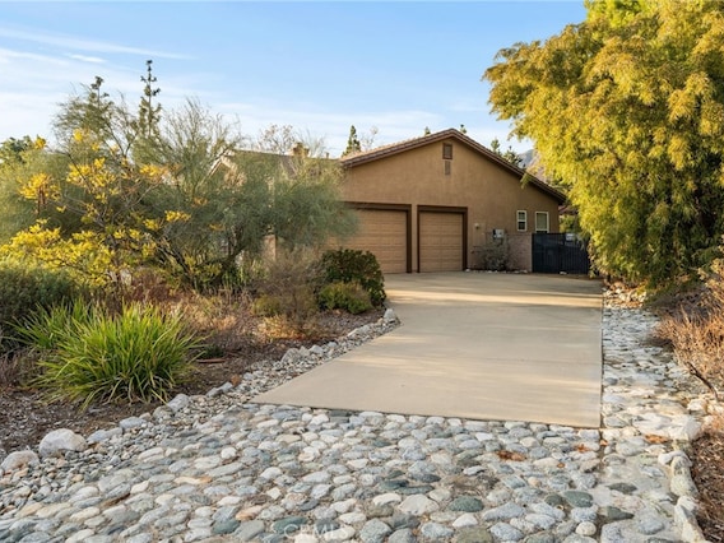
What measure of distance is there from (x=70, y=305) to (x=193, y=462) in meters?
4.07

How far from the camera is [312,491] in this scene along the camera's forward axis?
3246 mm

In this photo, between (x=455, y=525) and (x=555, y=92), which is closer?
(x=455, y=525)

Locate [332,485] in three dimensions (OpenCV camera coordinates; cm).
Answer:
(-18, 126, 332)

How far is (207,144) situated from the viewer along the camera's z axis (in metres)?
11.1

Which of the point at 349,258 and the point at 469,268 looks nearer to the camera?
the point at 349,258

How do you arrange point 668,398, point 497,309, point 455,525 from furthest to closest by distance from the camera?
point 497,309
point 668,398
point 455,525

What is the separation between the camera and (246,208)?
1090 cm

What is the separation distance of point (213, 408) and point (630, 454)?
3280 mm

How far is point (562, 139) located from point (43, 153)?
1037 centimetres

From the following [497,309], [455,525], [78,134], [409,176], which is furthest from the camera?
[409,176]

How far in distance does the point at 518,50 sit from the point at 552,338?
7813 mm

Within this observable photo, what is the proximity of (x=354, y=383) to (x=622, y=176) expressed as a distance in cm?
784

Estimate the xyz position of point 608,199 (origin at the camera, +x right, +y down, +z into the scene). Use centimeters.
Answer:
(498, -145, 1141)

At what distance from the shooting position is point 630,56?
32.4 feet

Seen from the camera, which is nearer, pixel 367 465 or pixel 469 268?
pixel 367 465

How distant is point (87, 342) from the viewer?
5013mm

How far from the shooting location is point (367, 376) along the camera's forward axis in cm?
586

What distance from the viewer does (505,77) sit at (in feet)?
42.3

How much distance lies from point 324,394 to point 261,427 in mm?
963

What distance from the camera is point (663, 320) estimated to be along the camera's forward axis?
776 centimetres

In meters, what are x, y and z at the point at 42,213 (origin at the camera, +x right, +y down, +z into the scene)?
(-6.10, -1.11, 10.64)

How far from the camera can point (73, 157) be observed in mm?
10496
